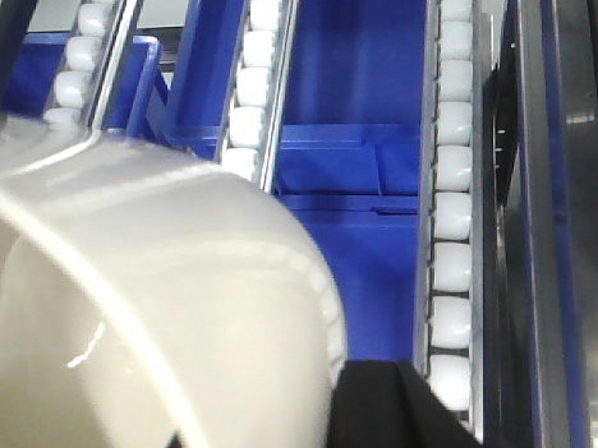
**Along the viewing direction, how far away is pixel 369,396? Reply in plain English.**
The camera is 103 mm from pixel 369,396.

**Is pixel 574,111 or is pixel 298,389 the farther one from the camera? Reply in plain English.**
I'd go with pixel 574,111.

**Tell me the distance between pixel 60,269 and pixel 343,59. Reply in plain English.**
They're about 803 mm apart.

**how far away is pixel 446,93 from the camera in this shot
Reply in plain English.**
About 450 mm from the camera.

**How much is the distance from pixel 298,389 to pixel 120,179? Reply in plain English.**
Around 39 mm, point to point.

